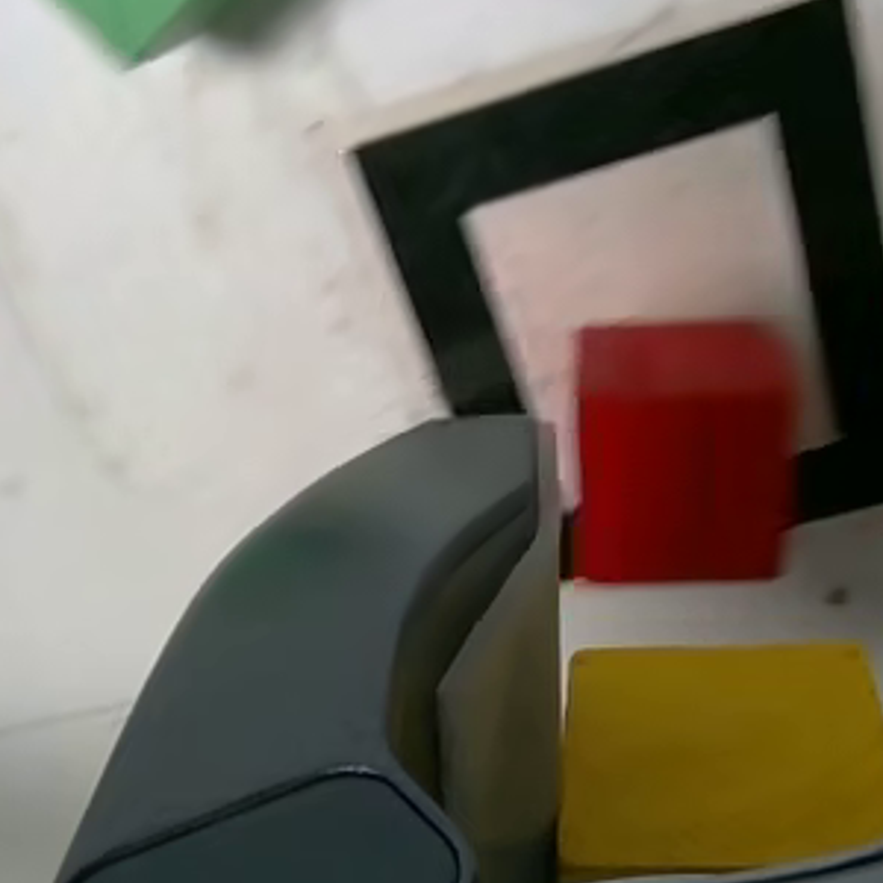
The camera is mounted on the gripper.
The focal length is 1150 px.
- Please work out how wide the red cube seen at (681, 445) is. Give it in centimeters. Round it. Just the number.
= 4
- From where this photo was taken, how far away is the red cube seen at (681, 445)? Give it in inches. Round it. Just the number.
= 8
